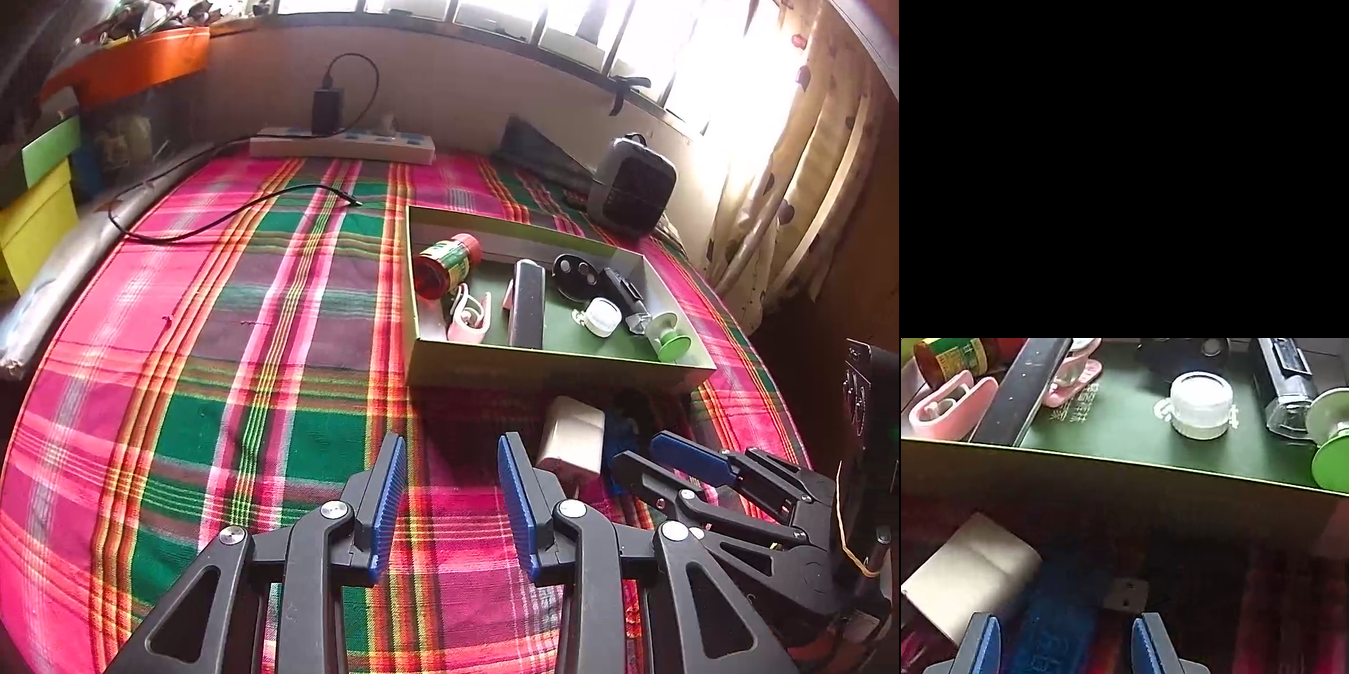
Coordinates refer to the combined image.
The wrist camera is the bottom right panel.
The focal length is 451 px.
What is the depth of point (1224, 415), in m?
0.180
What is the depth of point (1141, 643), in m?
0.108
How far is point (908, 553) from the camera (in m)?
0.174
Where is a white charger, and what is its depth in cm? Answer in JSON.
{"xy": [969, 583], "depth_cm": 13.8}
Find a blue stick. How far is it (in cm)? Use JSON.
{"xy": [1054, 653], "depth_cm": 12.7}
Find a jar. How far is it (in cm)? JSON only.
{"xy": [966, 349], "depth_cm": 21.8}
